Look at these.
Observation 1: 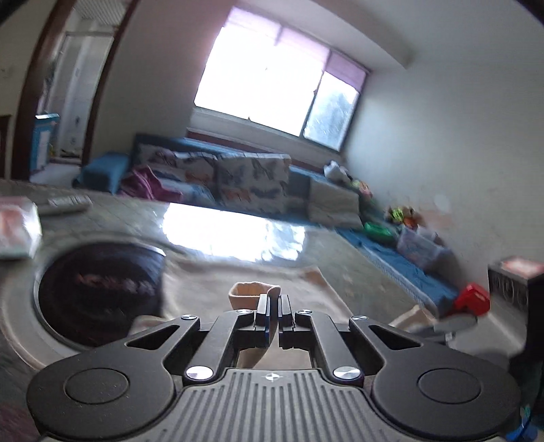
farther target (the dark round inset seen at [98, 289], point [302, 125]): point [302, 125]
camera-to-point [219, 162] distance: 1.85 m
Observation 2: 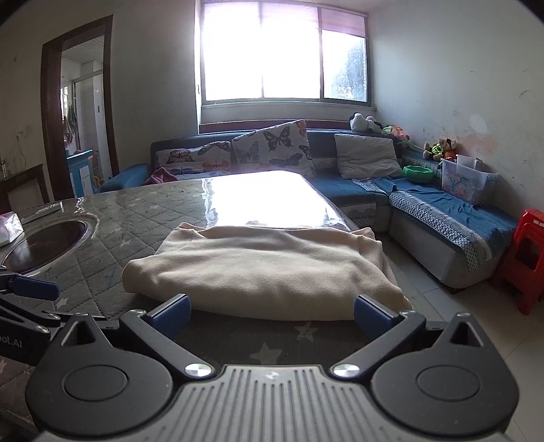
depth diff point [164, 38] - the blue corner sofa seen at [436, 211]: 0.27 m
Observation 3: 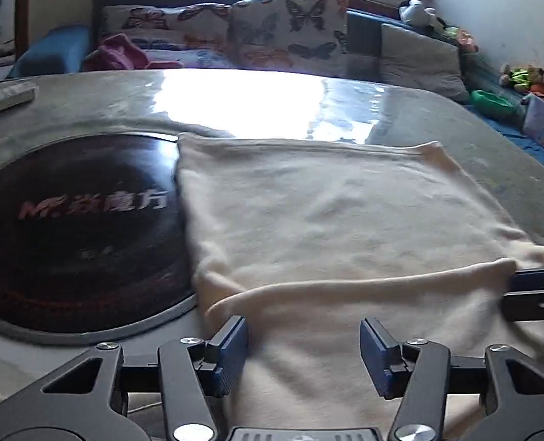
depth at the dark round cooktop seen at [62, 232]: 0.23 m
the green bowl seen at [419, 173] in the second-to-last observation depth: 1.73 m
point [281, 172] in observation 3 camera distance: 0.31 m
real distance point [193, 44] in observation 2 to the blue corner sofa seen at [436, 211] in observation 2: 2.26 m
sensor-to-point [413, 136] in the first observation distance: 2.28 m
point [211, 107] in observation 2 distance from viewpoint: 2.47 m
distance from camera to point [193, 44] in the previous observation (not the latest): 1.64 m
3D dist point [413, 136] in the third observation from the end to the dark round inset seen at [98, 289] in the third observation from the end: 2.91 m
